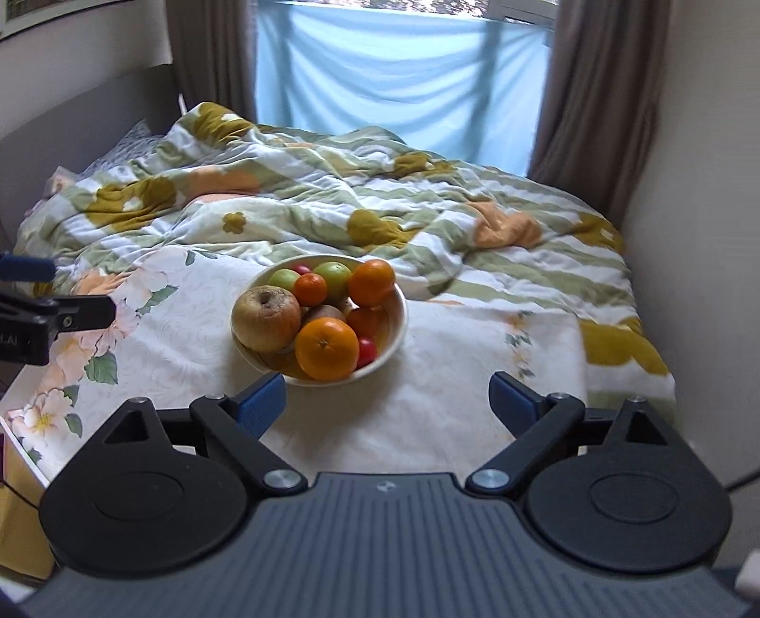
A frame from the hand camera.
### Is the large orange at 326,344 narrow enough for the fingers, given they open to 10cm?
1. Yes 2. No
1

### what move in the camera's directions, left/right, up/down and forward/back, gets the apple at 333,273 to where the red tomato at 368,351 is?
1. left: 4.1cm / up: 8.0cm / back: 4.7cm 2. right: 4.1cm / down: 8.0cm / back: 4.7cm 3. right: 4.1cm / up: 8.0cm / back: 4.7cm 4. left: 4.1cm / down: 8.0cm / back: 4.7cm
2

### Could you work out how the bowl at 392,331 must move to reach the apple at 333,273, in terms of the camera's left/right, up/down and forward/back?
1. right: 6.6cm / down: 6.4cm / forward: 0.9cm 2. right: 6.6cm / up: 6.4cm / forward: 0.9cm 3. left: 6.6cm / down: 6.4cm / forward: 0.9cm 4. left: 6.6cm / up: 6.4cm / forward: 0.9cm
4

